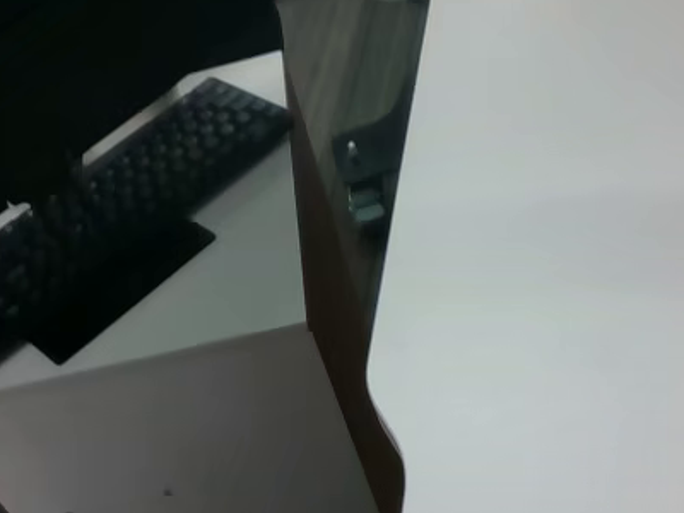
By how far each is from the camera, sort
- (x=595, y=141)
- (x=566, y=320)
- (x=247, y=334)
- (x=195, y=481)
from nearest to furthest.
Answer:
1. (x=566, y=320)
2. (x=595, y=141)
3. (x=247, y=334)
4. (x=195, y=481)

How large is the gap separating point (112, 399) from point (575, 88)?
1.477 ft

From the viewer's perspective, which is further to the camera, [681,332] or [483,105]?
[483,105]

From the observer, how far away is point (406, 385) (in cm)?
43.7

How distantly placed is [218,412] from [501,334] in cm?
44.1

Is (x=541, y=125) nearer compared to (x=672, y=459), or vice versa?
(x=672, y=459)

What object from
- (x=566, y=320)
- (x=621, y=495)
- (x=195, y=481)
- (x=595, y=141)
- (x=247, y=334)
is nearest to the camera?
(x=621, y=495)

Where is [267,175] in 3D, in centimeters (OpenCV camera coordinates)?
(-6.3, -6.9, 88.5)

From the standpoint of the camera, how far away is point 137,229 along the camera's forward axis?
2.741 feet

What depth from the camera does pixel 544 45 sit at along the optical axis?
1.867ft

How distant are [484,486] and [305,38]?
1658mm

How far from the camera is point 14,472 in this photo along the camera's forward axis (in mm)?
872

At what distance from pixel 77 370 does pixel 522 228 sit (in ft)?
1.395

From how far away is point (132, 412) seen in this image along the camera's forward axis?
826 millimetres

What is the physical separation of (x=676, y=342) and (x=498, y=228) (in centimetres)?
10.2

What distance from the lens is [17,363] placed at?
0.798 meters

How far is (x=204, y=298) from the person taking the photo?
801 mm

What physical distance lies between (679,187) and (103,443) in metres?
0.549

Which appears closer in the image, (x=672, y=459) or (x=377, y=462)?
(x=672, y=459)

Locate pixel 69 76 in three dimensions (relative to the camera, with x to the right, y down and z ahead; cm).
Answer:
(-19.7, -13.0, 75.4)

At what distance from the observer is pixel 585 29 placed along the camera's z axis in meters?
0.570

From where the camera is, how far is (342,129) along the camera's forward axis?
175.3cm

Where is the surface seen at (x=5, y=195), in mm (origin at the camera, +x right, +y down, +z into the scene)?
(-248, -45, 767)
